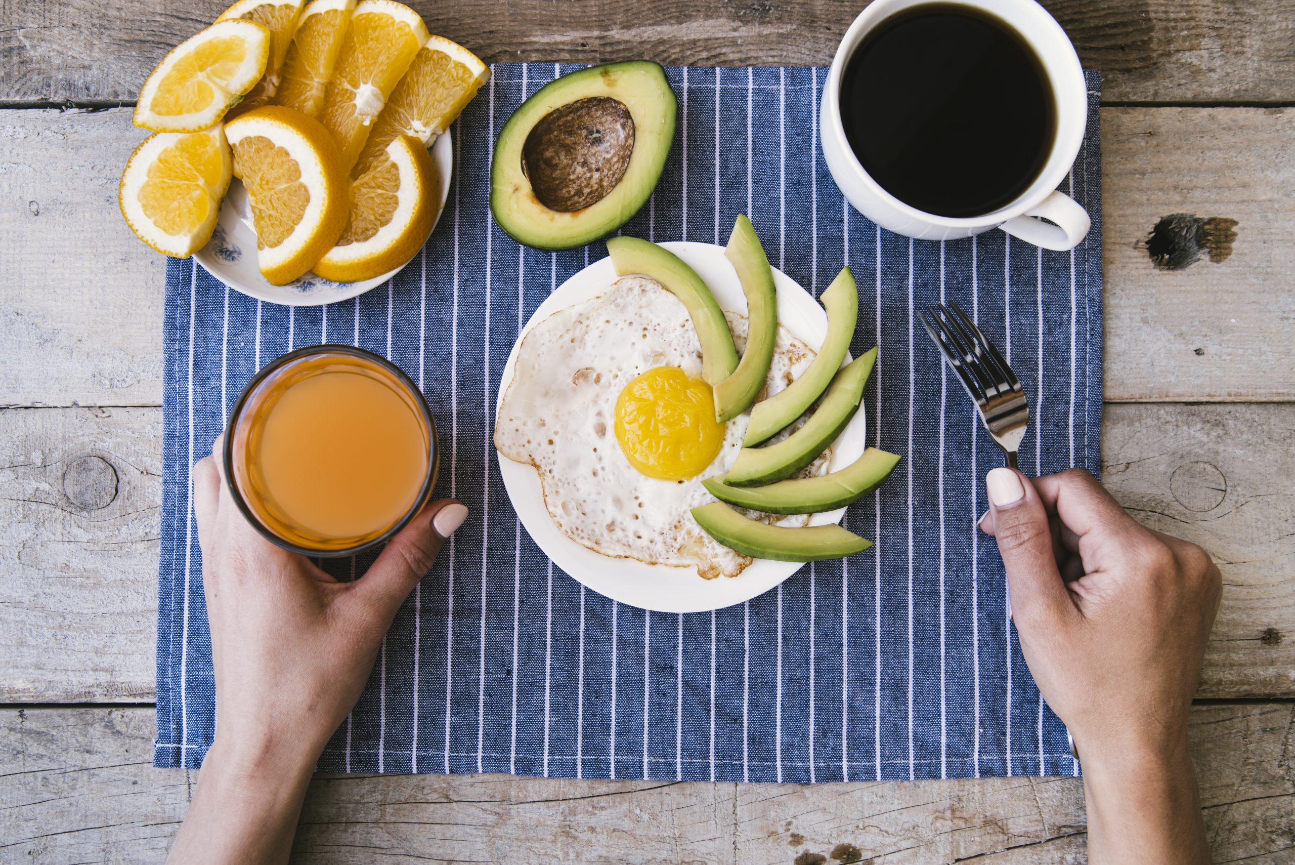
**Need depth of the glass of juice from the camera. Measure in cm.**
Roughly 37.4 centimeters

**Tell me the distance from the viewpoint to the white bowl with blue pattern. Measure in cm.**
Roughly 41.7 centimeters

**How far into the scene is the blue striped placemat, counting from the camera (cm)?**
Roughly 43.1 centimeters

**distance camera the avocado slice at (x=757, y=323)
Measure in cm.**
Roughly 40.2 centimeters

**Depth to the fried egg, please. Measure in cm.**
Roughly 39.6 centimeters

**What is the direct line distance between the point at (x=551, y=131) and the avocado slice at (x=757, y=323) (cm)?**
Roughly 13.3 centimeters

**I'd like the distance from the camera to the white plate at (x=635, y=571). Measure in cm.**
Roughly 40.7 centimeters

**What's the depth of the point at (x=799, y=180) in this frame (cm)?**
Roughly 43.8 centimeters

